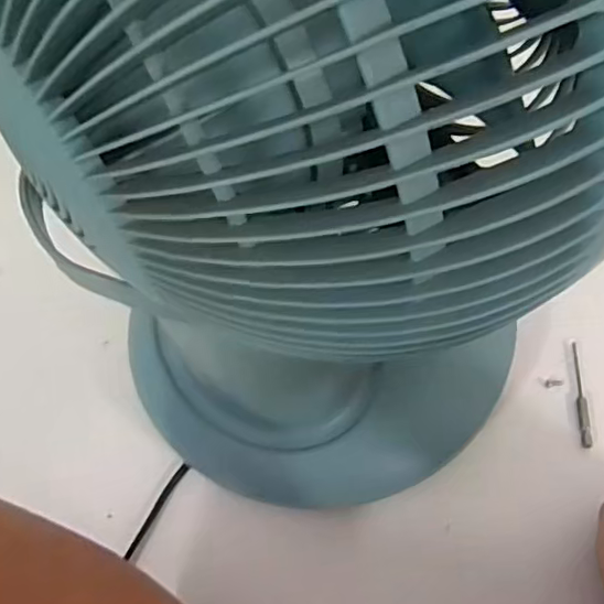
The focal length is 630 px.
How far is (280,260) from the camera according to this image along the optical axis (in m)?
0.179

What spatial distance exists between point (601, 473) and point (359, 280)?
0.279 meters

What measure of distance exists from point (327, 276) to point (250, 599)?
10.29 inches

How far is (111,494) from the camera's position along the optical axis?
411 millimetres

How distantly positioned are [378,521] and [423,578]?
4.4cm

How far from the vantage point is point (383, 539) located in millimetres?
387

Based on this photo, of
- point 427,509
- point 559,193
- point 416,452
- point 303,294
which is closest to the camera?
point 559,193

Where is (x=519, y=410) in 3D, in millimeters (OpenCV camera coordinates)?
(146, 73, 396)

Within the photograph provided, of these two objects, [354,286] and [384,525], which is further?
[384,525]

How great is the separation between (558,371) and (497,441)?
0.065 meters

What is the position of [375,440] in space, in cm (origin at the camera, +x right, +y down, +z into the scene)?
(4.3, 8.0, 35.4)

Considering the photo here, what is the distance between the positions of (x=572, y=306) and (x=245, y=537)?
267mm

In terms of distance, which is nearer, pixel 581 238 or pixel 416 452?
pixel 581 238

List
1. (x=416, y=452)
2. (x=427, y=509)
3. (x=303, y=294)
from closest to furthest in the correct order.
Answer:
(x=303, y=294), (x=416, y=452), (x=427, y=509)

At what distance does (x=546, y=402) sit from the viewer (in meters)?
0.394

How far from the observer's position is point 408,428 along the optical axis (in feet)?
1.158

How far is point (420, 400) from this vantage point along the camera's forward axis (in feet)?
1.151

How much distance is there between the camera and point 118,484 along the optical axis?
1.365 feet

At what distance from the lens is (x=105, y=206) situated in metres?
0.184

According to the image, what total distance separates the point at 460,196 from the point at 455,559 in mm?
295

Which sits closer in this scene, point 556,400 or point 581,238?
point 581,238

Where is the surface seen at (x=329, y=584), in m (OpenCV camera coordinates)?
(0.018, 0.173, 0.377)

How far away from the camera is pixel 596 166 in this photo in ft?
0.529
